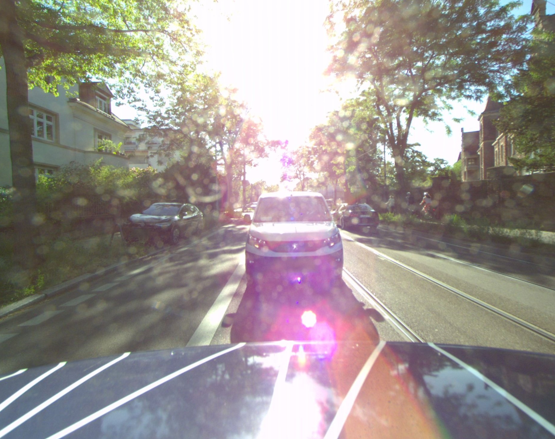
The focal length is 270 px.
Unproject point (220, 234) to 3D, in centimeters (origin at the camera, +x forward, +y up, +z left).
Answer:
(1467, -78, 295)

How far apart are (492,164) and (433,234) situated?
184ft

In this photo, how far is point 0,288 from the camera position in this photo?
524 cm

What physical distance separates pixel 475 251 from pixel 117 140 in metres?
25.4

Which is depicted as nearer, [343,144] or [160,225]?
[160,225]

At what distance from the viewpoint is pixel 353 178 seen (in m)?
41.9

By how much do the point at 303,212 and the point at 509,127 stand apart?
51.8 feet

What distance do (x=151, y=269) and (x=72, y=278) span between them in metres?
1.77

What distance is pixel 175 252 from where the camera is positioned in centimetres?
1007

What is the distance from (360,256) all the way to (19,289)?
24.8 feet

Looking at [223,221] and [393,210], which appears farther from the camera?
[393,210]

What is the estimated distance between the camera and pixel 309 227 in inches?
206

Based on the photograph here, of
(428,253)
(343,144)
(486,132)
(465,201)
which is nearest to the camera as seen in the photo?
(428,253)

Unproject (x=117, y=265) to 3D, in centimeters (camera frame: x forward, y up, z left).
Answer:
(759, -120, 425)

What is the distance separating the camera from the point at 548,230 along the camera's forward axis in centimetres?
991

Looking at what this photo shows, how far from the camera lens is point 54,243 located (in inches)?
267

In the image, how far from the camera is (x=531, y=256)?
7088 mm

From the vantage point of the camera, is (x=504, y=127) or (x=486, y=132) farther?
(x=486, y=132)

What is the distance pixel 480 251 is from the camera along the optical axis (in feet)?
27.2

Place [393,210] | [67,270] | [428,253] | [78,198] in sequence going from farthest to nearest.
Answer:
1. [393,210]
2. [78,198]
3. [428,253]
4. [67,270]

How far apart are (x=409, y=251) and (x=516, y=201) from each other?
6.83m

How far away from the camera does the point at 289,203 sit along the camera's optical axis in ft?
19.3

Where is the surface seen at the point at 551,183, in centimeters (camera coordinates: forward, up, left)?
(976, 137, -1042)
